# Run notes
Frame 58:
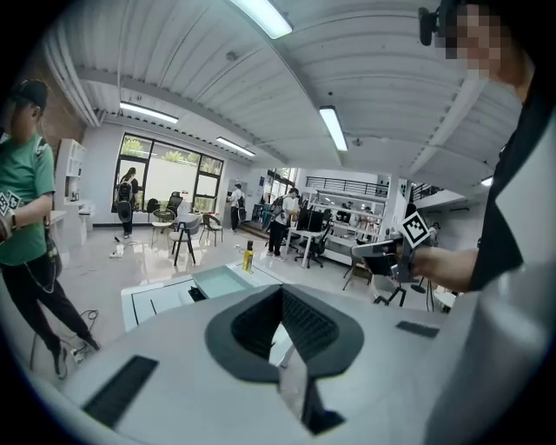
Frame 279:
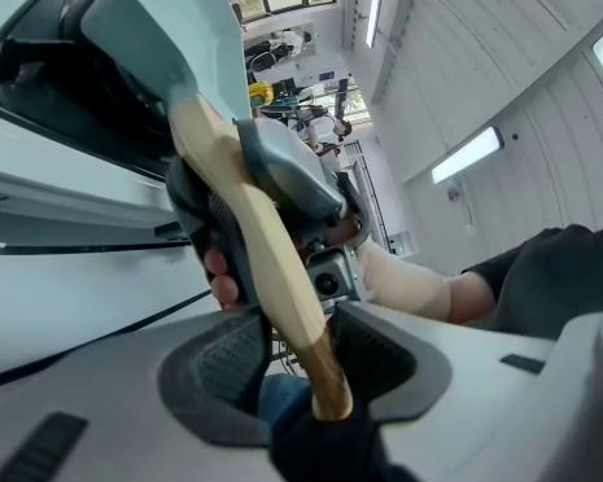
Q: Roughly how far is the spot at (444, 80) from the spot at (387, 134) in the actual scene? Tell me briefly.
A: Somewhere around 6.2 feet.
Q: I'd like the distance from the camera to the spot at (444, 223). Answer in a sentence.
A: I'd estimate 9.1 feet.
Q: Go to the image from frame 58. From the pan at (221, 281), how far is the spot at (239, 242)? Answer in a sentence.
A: That's roughly 10.1 feet.
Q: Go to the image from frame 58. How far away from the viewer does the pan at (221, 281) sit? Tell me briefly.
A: Close to 1.5 feet.
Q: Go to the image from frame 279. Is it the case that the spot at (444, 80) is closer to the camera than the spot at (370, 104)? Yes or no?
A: yes
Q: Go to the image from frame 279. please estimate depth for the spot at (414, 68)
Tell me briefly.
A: Roughly 6.2 feet.
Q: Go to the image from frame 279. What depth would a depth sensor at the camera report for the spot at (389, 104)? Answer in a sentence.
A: The spot at (389, 104) sits about 9.9 feet away.
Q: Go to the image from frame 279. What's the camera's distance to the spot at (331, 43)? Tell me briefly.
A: 9.7 feet, roughly.
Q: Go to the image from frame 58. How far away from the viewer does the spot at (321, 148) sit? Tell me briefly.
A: Estimated at 9.8 feet.
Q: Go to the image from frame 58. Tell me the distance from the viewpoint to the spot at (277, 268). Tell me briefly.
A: Looks like 8.0 feet.
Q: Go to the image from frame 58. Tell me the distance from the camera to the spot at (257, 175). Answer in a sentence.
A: The camera is 17.5 feet from the spot at (257, 175).
